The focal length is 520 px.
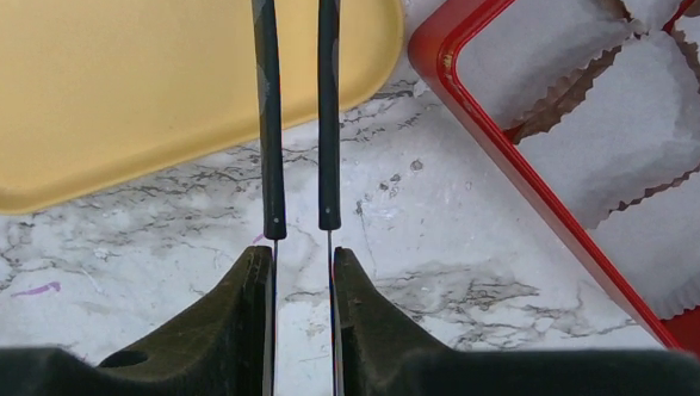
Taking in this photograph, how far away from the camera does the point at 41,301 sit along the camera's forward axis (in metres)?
0.263

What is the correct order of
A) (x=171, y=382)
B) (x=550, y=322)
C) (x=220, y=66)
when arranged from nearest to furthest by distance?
(x=171, y=382)
(x=220, y=66)
(x=550, y=322)

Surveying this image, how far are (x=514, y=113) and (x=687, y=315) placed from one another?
0.140 m

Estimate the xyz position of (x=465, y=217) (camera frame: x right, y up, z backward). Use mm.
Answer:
(59, -10, -268)

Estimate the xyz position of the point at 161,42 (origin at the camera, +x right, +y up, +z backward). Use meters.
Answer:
(-0.083, 0.069, -0.222)

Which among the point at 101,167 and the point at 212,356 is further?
the point at 101,167

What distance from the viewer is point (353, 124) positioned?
24.6 cm

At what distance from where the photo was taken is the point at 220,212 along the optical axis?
255 millimetres

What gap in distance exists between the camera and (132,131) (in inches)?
9.23

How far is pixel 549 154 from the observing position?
10.04 inches

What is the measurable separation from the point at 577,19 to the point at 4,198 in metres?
0.277

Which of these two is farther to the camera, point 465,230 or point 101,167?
point 465,230

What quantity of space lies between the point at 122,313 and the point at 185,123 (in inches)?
4.38

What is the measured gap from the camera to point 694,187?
268 millimetres

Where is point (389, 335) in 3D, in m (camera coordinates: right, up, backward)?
(0.006, -0.022, -0.084)

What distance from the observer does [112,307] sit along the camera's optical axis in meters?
0.268

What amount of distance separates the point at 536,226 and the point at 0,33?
26.9cm

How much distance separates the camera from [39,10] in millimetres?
213

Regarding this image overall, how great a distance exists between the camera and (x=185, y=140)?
0.780ft

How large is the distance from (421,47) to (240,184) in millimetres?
107

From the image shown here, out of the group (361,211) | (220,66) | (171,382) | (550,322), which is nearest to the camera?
(171,382)

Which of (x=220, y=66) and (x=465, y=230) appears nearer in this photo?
(x=220, y=66)

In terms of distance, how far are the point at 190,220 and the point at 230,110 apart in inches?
2.38
